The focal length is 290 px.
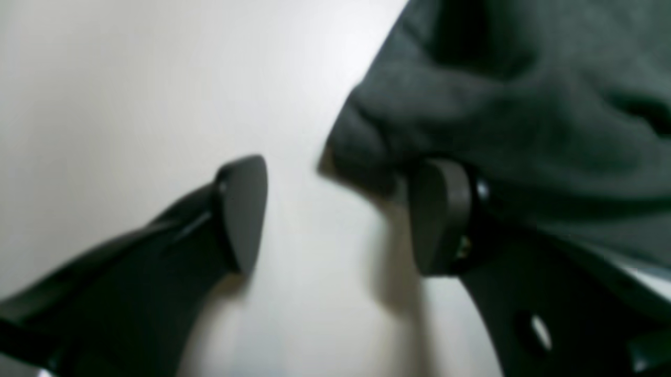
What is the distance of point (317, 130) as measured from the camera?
130mm

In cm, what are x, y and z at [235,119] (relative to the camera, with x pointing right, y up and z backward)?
(-4.7, 3.2, -12.7)

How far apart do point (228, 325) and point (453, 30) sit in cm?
16.9

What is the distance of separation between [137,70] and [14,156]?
6.1 centimetres

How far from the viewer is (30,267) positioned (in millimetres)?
113

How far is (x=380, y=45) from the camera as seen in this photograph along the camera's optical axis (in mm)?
137

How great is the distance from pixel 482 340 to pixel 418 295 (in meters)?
0.035

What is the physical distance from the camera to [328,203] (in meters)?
0.127

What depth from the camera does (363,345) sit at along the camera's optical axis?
11.9 cm

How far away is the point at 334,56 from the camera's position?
13.5 cm

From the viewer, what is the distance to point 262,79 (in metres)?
0.130

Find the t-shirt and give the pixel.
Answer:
[525, 104]

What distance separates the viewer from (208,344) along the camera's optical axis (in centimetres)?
11.4

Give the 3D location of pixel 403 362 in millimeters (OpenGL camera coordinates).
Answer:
(27, -73, -122)

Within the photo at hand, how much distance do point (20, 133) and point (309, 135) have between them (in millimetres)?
122
